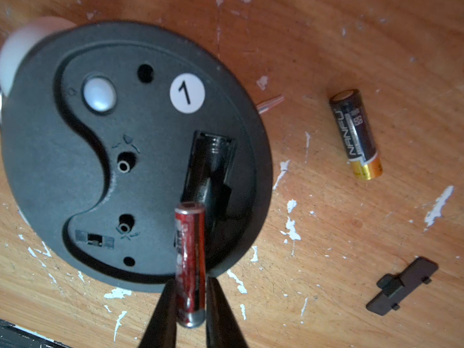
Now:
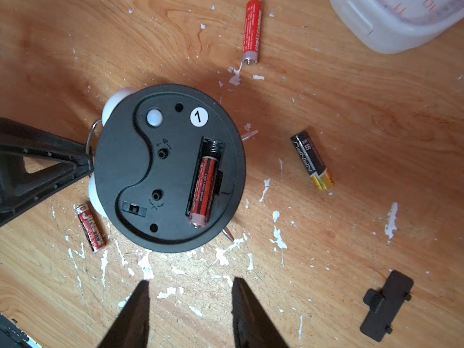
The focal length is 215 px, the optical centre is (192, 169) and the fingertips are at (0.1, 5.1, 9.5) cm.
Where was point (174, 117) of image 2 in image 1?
[137, 93]
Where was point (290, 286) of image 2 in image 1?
[298, 274]
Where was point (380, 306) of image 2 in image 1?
[394, 289]
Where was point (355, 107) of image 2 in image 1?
[443, 45]
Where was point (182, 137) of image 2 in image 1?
[158, 131]
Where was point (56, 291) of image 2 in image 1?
[29, 287]
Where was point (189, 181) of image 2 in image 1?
[175, 203]
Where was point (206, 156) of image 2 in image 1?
[203, 164]
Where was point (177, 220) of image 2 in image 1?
[162, 251]
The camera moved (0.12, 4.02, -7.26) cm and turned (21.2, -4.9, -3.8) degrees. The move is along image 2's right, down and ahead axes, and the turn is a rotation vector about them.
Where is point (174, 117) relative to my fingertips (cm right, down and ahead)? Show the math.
Same point in image 1: (137, 93)
Lens distortion: small
Corrected for the turn = (137, 93) rotated by (-21.2, 4.9, 3.8) degrees = (161, 173)
Disparity in y = 173 - 117 = 56 px
Pixels from centre = 173 - 169 = 4 px
Depth = (focal length × move down - pixels from centre × move ahead) / disparity = (215 × 4.02 - 4 × (-7.26)) / 56 = (864.3 - (-29.04)) / 56 = 893.34 / 56 = 16.0 cm
Right of the camera ≈ -1.4 cm
Down from the camera ≈ -3.6 cm
From the fingertips = (right, down, depth) - fingertips = (-1.4, -3.6, 16.0) - (0.1, 5.1, 9.5) = (-1.5, -8.7, 6.5) cm
Would the fingertips close on that exact spot? no
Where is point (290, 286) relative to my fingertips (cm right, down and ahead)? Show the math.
Same point in image 1: (298, 274)
Lens distortion: small
Corrected for the turn = (298, 274) rotated by (-21.2, 4.9, 3.8) degrees = (351, 425)
Disparity in y = 425 - 286 = 139 px
Pixels from centre = 425 - 169 = 256 px
Depth = (focal length × move down - pixels from centre × move ahead) / disparity = (215 × 4.02 - 256 × (-7.26)) / 139 = (864.3 - (-1858.56)) / 139 = 2722.86 / 139 = 19.6 cm
Right of the camera ≈ 8.9 cm
Down from the camera ≈ 10.0 cm
From the fingertips = (right, down, depth) - fingertips = (8.9, 10.0, 19.6) - (0.1, 5.1, 9.5) = (8.8, 4.9, 10.1) cm
Would the fingertips close on that exact spot? no
